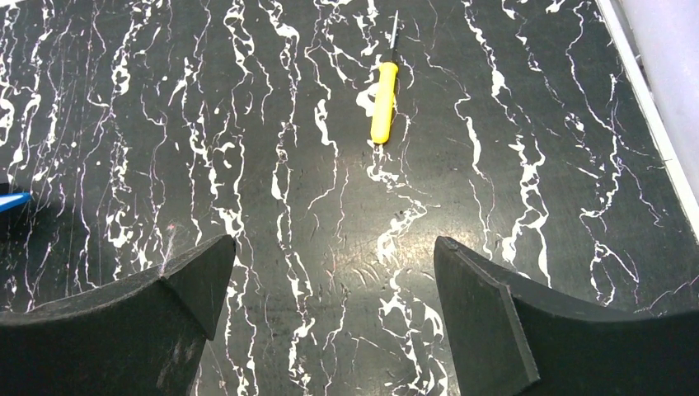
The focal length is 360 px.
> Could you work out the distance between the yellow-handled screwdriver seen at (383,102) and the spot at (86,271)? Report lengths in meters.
0.360 meters.
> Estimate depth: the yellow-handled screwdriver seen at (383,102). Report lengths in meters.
0.347 meters.
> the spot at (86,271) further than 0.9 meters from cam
No.
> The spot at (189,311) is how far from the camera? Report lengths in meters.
0.107 meters.
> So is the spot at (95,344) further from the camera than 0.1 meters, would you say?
No.
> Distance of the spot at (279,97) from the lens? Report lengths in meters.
0.388 meters.
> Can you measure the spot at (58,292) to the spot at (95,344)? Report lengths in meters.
0.414 meters.
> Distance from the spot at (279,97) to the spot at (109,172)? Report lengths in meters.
0.216 meters.
